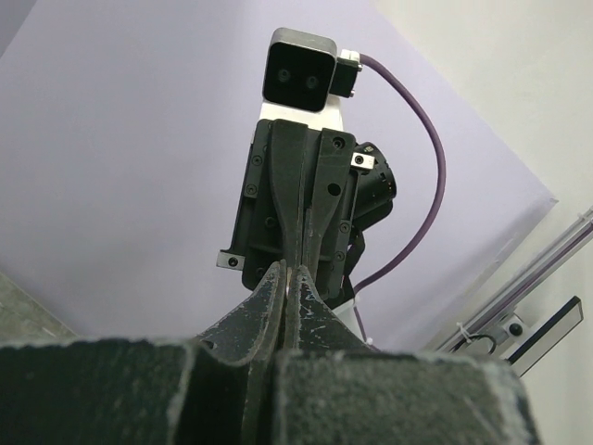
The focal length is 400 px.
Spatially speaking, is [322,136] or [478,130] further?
[478,130]

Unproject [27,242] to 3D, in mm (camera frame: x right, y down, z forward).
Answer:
(-562, 42, 844)

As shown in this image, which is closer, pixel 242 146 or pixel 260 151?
pixel 260 151

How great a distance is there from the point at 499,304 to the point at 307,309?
2.512 ft

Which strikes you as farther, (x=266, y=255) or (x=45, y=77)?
(x=45, y=77)

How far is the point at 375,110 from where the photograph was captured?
0.78 m

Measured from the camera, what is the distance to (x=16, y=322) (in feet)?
2.49

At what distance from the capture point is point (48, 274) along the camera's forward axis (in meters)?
0.85

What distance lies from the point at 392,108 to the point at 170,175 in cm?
45.6

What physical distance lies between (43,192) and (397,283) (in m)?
0.75

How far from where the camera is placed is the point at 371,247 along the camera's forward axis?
827mm

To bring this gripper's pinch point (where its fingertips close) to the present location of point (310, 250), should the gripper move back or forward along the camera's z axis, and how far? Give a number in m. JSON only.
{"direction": "forward", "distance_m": 0.042}

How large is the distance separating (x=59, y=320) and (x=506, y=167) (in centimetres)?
97.7

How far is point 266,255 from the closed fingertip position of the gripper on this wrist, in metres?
0.09

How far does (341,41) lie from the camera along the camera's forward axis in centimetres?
75.4

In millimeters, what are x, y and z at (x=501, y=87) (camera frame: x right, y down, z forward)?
(415, -272, 791)

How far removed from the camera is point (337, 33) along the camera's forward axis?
75.0 cm

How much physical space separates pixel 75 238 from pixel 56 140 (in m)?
0.20

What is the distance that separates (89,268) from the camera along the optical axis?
84.7 centimetres

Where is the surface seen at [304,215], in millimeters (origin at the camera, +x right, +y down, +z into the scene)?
(4, -4, 208)

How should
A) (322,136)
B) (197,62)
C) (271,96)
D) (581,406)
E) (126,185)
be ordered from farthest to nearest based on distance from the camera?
(581,406) > (126,185) > (197,62) > (271,96) > (322,136)

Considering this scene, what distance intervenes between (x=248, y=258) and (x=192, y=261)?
0.62 m

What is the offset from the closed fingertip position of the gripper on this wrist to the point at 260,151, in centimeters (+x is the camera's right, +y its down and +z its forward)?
(-2.0, -6.1, 9.4)

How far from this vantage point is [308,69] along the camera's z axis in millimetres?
245

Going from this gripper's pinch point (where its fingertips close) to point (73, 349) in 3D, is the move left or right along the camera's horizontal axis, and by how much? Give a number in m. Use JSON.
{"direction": "left", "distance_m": 0.018}

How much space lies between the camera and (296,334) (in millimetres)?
83

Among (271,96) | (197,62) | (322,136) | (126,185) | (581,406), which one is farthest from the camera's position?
(581,406)
